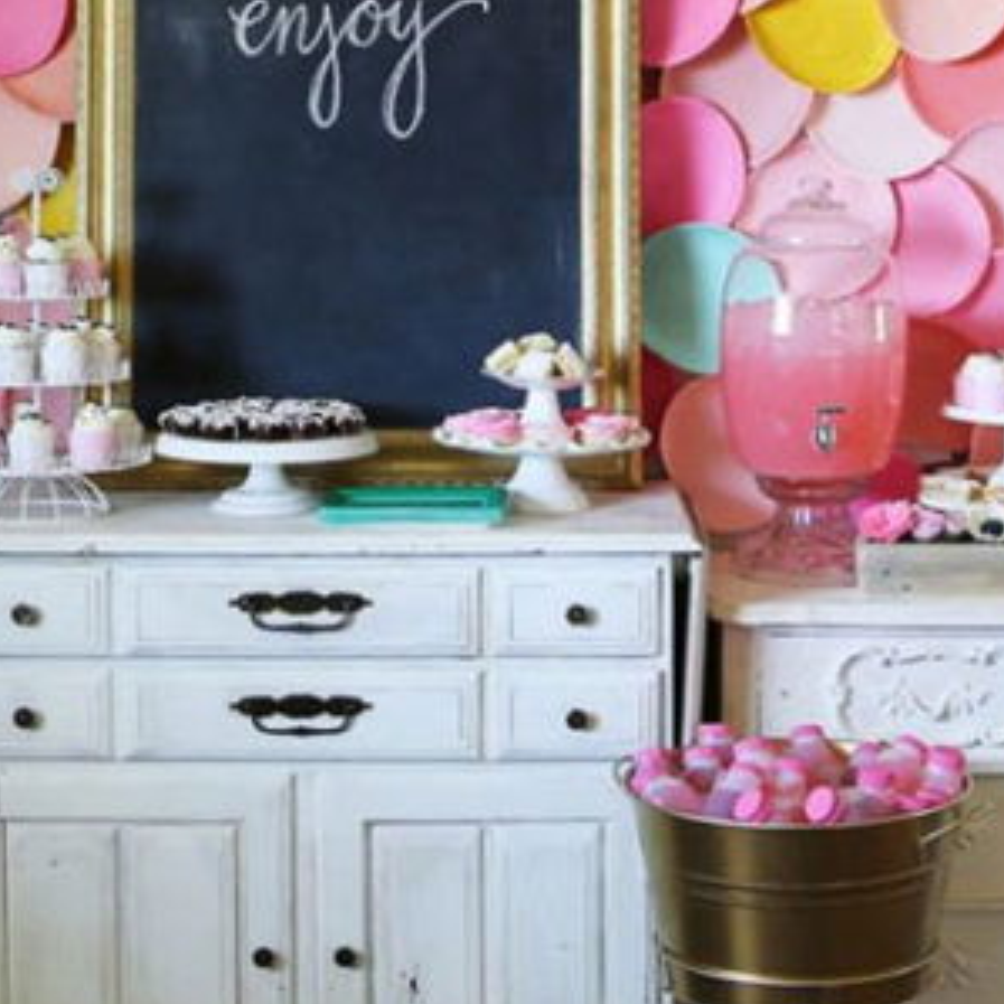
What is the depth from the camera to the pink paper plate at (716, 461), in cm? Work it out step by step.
Opposite edges: (684, 383), (749, 534)
Actual size across the view ≈ 23.4 cm
Apparent size = √((749 − 684)² + (534 − 383)²) = 164 px
Focal length ≈ 2160 px
Depth = focal length × actual size / apparent size = 2160 × 23.4 / 164 = 308.2 cm
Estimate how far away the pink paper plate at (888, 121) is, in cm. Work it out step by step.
Opposite edges: (837, 95), (901, 180)
Actual size across the view ≈ 15.1 cm
Apparent size = √((901 − 837)² + (180 − 95)²) = 106 px
Depth = focal length × actual size / apparent size = 2160 × 15.1 / 106 = 307.7 cm
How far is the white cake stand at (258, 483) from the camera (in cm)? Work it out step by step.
Opposite edges: (154, 450), (378, 445)
Actual size across the view ≈ 28.8 cm
Apparent size = √((378 − 154)² + (450 − 445)²) = 224 px
Depth = focal length × actual size / apparent size = 2160 × 28.8 / 224 = 277.7 cm
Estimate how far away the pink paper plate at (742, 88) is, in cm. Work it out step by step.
Opposite edges: (696, 62), (786, 151)
Actual size across the view ≈ 18.0 cm
Apparent size = √((786 − 696)² + (151 − 62)²) = 127 px
Depth = focal length × actual size / apparent size = 2160 × 18.0 / 127 = 306.1 cm
